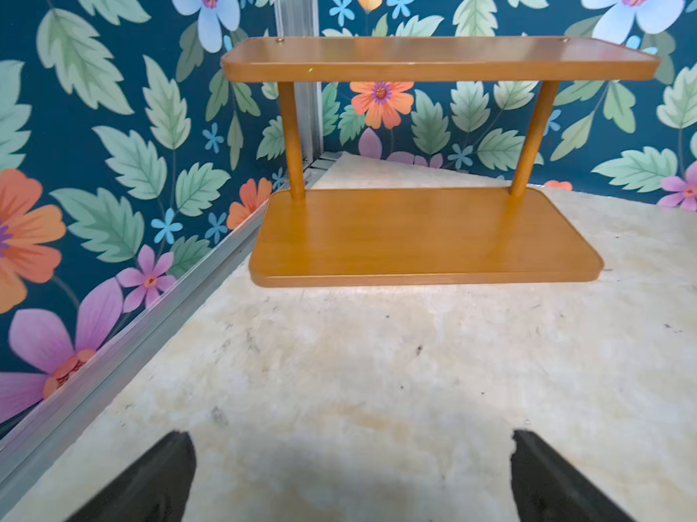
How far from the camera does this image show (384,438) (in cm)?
18.7

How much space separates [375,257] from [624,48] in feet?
0.774

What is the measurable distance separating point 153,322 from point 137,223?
0.084 meters

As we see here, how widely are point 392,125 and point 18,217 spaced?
386mm

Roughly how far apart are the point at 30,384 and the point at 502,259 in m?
0.373

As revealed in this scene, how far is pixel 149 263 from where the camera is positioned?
32.2 cm

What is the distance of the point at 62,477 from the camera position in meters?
0.178

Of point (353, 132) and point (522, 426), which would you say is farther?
point (353, 132)

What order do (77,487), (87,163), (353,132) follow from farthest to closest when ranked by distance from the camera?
(353,132) > (87,163) > (77,487)

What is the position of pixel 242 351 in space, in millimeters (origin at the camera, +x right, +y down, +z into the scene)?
(-73, 58, 234)

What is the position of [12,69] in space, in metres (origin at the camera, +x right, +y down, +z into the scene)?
(-0.200, -0.107, 0.205)

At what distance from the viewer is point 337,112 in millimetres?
474

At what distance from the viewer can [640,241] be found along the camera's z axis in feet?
1.060

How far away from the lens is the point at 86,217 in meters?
0.262

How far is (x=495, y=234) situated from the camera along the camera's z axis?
308 millimetres

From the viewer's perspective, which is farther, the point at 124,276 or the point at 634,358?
the point at 124,276

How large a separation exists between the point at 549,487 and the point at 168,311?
32.3cm

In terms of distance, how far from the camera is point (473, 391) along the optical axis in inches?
8.14

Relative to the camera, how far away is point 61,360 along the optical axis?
26.8 cm

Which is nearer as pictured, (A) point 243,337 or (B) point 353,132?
(A) point 243,337

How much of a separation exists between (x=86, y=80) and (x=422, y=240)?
0.279 meters

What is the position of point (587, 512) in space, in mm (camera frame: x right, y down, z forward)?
(47, 46, 65)

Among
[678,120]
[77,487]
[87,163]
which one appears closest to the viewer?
[77,487]
